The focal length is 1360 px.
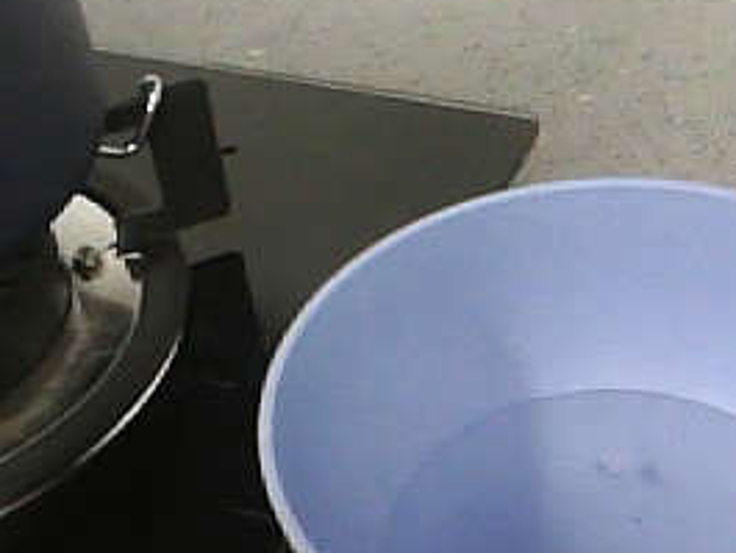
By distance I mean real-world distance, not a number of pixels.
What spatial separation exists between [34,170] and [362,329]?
9.1 cm

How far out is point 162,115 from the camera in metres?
0.40

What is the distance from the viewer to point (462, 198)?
448 mm

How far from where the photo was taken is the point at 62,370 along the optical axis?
38.6 cm

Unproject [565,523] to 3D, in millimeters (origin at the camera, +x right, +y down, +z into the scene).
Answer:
(48, 60, 323)

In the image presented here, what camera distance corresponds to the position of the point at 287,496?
0.867ft

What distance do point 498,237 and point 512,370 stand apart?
3.6 centimetres

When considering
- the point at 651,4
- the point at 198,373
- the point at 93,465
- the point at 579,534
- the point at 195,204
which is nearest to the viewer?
the point at 579,534

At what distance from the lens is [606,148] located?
0.47 metres

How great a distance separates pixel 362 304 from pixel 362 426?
0.093 ft

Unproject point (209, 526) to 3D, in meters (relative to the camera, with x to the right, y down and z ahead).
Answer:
(-0.041, 0.065, 0.350)

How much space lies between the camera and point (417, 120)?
0.48m

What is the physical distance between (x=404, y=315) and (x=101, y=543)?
101mm

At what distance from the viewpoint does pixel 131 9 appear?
22.56 inches

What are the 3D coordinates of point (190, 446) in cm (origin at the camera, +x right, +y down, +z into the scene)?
(-4.9, 4.7, 37.4)

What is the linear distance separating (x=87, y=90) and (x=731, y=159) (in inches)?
8.47

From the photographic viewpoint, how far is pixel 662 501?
1.063 ft

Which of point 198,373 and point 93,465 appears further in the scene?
point 198,373

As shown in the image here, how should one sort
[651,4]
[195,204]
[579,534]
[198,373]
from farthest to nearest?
1. [651,4]
2. [195,204]
3. [198,373]
4. [579,534]

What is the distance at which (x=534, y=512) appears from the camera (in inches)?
12.80

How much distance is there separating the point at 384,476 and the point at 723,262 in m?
0.10

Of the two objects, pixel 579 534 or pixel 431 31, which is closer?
pixel 579 534
